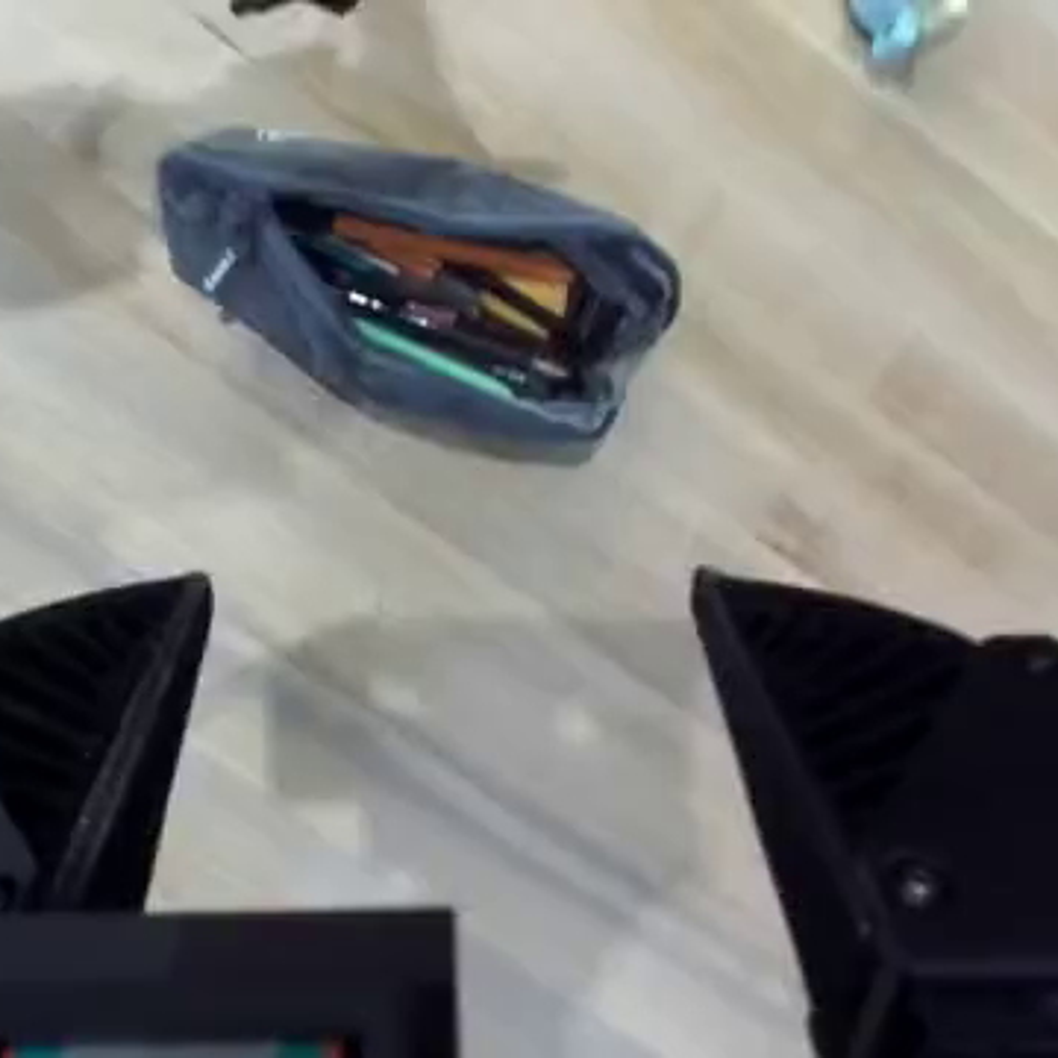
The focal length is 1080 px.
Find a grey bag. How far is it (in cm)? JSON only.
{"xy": [233, 177], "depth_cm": 43.0}
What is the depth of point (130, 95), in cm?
51.0
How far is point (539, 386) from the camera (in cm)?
47.6
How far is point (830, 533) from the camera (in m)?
0.543
